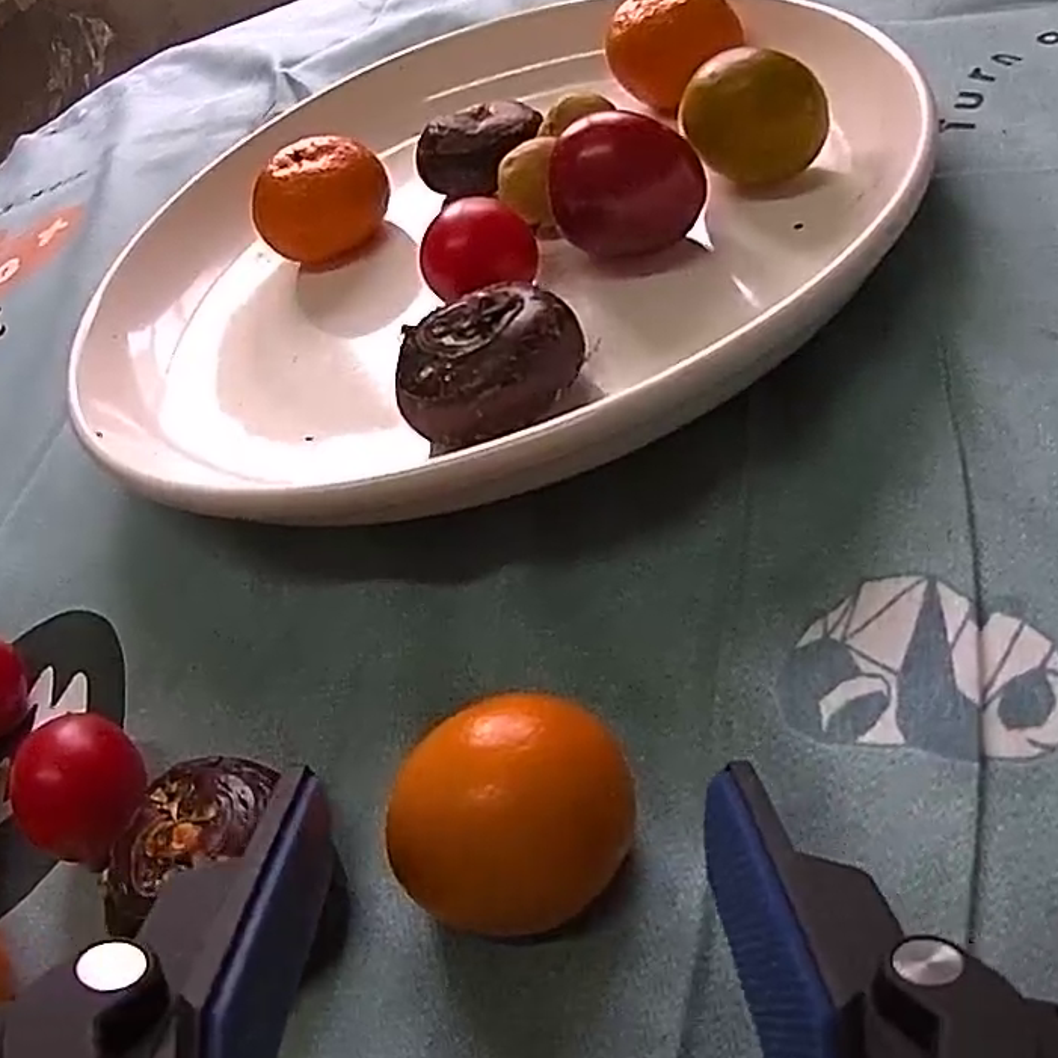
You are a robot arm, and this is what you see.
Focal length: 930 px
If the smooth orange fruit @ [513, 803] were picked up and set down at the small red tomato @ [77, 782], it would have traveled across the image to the left.
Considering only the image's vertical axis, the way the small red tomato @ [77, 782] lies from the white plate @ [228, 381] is down.
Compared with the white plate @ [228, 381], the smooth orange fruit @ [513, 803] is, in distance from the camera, closer.
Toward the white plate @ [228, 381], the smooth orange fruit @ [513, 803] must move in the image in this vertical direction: up.
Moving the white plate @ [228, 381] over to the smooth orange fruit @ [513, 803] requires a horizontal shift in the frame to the right.
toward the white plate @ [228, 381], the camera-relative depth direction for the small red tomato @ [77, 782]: farther
